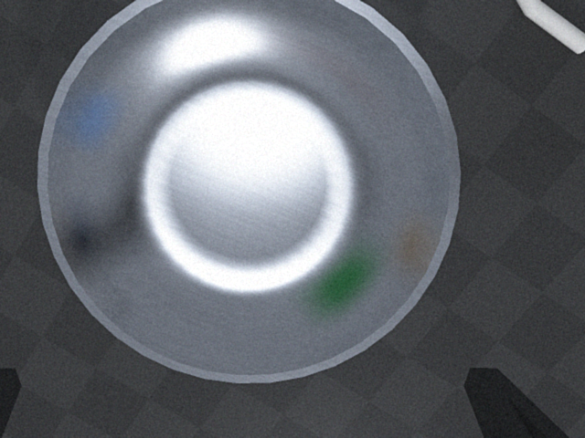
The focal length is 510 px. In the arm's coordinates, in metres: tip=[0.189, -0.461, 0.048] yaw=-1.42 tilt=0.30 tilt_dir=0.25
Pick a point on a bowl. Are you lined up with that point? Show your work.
Bowl: pixel (249, 182)
Going straight down, the gripper lands at: (250, 236)
Offset right in the picture ~ 0.000 m
Offset up in the picture ~ 0.019 m
Picture right, in the arm's axes = (cos(yaw), sin(yaw)) = (cos(-1.42), sin(-1.42)) = (0.150, -0.989)
Picture up, in the arm's axes = (-sin(yaw), cos(yaw)) = (0.989, 0.150)
Move = offset right * picture right + offset up * picture up = 0.000 * (0.150, -0.989) + 0.019 * (0.989, 0.150) = (0.019, 0.003) m
New position = tip + move = (0.189, -0.461) + (0.019, 0.003) = (0.208, -0.458) m
Length of the move = sqrt(0.019**2 + 0.003**2) = 0.019 m
Lined up (within 0.02 m)? 0.019 < 0.02, so yes
